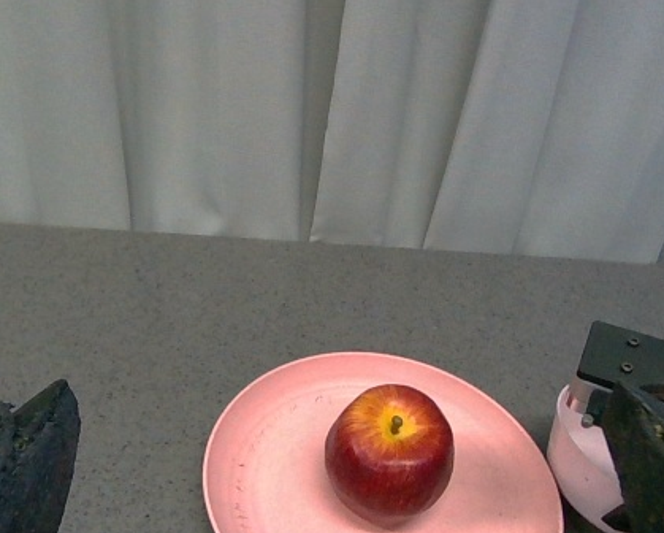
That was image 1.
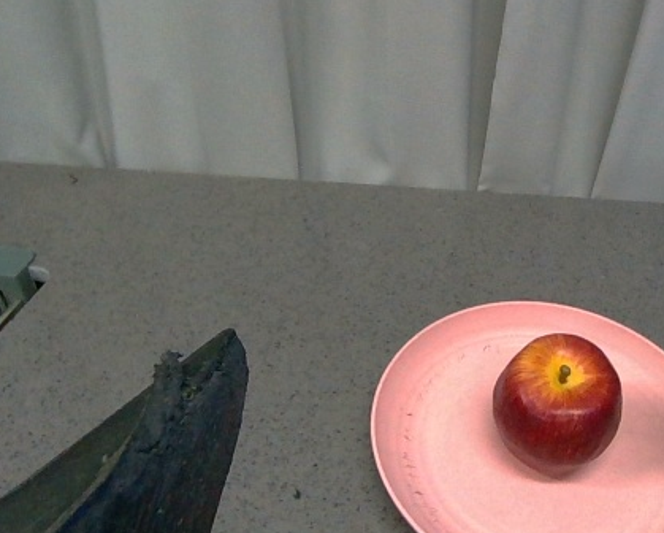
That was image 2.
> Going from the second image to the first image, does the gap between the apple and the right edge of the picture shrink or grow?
grow
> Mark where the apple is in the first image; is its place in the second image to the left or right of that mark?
right
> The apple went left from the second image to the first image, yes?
yes
